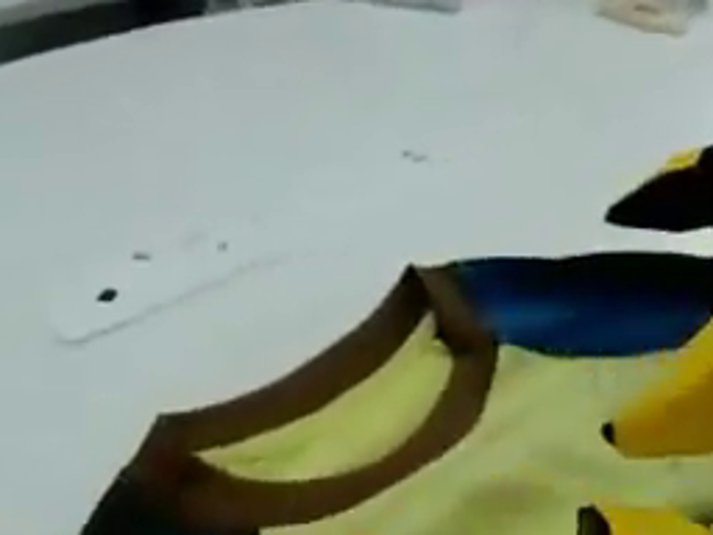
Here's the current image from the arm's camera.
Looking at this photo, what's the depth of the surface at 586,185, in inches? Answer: around 14.8 in
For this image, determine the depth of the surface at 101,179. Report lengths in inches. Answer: around 14.1 in
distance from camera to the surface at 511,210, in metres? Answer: around 0.340 m
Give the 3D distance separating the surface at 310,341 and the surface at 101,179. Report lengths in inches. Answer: around 8.2 in
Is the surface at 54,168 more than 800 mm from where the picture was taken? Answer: no
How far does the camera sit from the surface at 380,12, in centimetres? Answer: around 87.2 cm
